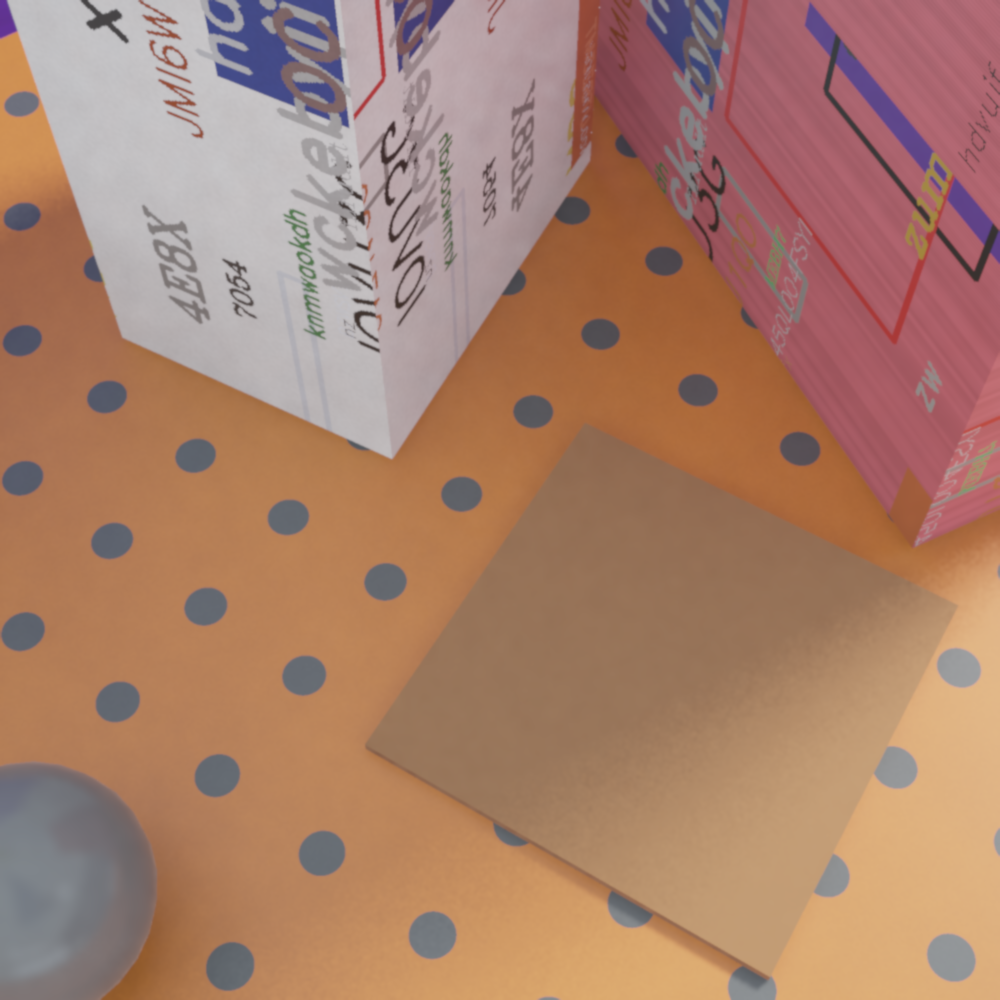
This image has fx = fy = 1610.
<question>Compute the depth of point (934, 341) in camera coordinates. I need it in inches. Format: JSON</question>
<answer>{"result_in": 11.2}</answer>
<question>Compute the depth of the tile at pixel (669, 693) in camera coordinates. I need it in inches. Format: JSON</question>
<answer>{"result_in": 12.0}</answer>
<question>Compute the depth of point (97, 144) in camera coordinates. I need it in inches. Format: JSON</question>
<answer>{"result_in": 11.5}</answer>
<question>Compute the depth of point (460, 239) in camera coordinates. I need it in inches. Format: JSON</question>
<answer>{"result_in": 12.5}</answer>
